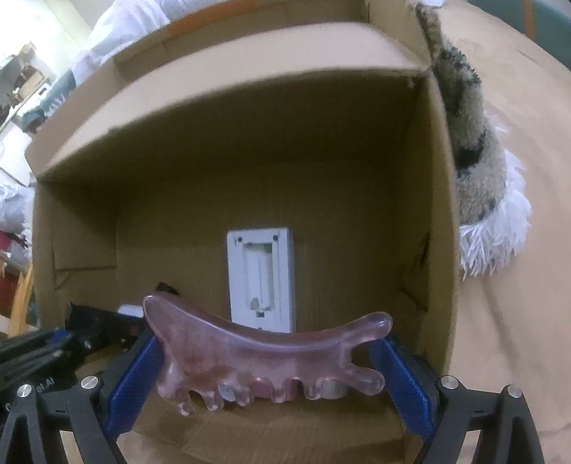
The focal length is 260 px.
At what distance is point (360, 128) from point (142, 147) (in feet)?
0.422

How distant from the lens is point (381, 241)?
173 millimetres

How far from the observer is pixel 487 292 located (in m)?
0.166

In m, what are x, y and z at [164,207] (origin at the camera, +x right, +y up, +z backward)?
(-0.110, 0.024, -0.222)

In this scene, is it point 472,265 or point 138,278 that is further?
point 138,278

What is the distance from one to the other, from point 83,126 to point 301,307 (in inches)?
9.65

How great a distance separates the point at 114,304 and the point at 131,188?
0.125 metres

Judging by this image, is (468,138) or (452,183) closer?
(452,183)

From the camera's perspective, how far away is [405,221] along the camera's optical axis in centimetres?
14.8

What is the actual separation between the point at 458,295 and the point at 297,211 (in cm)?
13.2

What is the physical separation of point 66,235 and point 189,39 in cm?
23.2

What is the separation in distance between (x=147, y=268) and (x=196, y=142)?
0.476ft

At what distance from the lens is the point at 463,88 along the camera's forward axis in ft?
0.543

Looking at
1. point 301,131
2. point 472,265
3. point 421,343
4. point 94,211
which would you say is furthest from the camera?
point 94,211

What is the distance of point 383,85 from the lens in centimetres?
8.8

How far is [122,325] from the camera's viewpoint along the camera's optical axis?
0.465 ft

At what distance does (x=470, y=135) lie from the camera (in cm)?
18.7

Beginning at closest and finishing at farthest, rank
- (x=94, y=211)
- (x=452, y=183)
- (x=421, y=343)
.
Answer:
(x=452, y=183) < (x=421, y=343) < (x=94, y=211)

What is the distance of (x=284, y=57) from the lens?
4.26 inches

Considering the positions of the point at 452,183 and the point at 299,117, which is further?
the point at 299,117

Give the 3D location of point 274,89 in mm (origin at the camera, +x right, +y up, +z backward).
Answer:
(-4, 59, -96)

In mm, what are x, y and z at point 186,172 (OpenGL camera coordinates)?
(-81, 50, -203)

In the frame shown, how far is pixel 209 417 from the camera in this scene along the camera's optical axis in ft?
0.441
